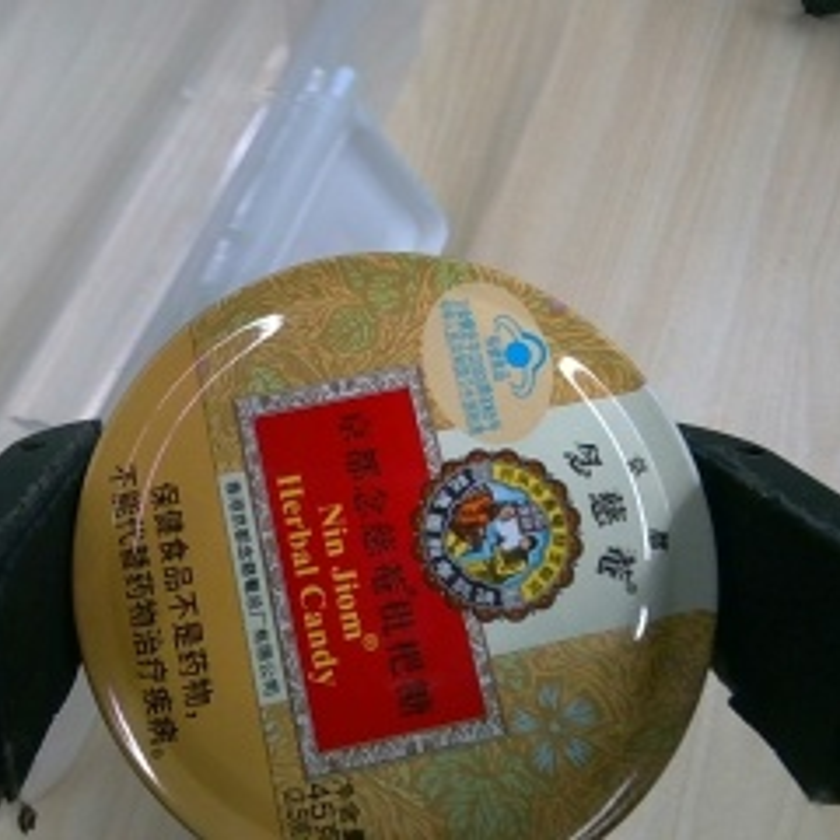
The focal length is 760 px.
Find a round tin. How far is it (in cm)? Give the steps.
Pixel: (397, 537)
Edges: (78, 546), (712, 546)
Size in the image = 712 − 78 = 634 px
Actual size ≈ 6.6 cm
Depth = focal length × actual size / size in the image = 760 × 6.6 / 634 = 7.9 cm
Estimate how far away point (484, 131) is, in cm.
26.8
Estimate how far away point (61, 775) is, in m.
0.208
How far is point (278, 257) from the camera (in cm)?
15.0
